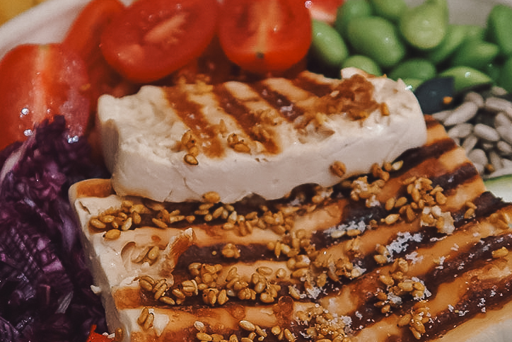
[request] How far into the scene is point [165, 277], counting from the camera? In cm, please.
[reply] 20.6 cm.
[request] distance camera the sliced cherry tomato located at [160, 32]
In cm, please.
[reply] 25.6 cm.
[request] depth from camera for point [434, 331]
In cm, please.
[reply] 20.3 cm.
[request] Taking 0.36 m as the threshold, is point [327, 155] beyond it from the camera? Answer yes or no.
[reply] No.
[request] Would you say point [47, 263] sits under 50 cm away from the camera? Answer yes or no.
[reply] Yes.
